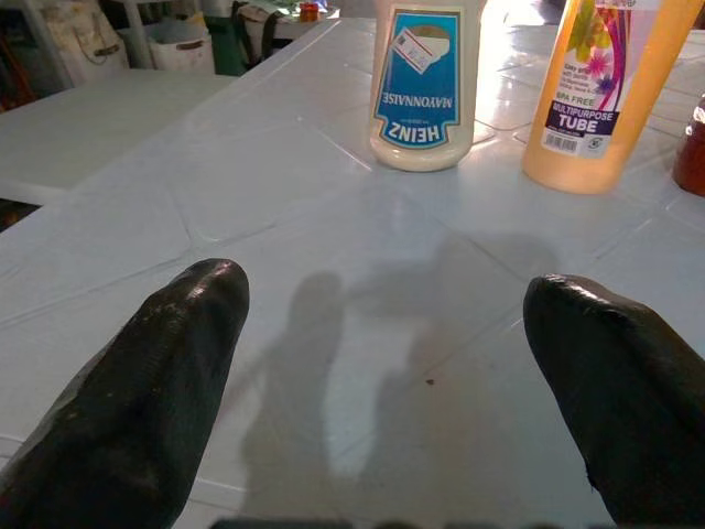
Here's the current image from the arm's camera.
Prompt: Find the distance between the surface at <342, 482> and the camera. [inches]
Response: 4.8in

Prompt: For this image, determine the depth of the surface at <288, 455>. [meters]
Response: 0.129m

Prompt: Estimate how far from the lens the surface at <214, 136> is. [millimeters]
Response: 306mm

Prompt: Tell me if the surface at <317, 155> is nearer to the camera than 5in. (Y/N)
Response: N

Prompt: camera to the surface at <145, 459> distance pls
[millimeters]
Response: 60mm

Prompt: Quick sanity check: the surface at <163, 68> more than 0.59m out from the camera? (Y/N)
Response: Y

